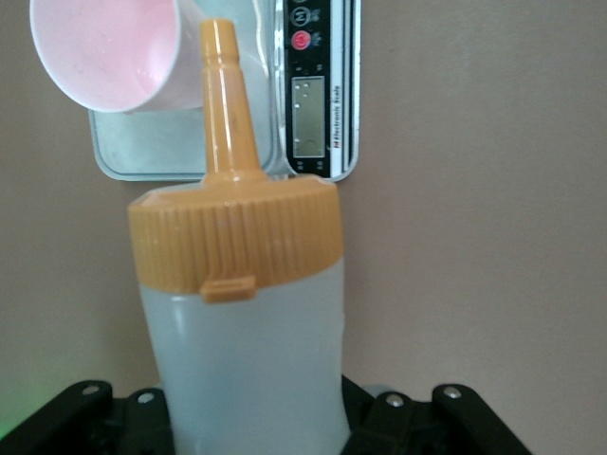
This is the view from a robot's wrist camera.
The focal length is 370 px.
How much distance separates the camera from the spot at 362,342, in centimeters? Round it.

About 31 cm from the camera.

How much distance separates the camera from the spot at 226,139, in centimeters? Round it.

About 17 cm from the camera.

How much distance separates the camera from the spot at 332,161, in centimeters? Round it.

About 26 cm from the camera.

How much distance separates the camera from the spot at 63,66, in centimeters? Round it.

About 18 cm from the camera.

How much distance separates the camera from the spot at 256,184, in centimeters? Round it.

About 8 cm from the camera.

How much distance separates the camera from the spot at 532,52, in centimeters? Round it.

About 24 cm from the camera.

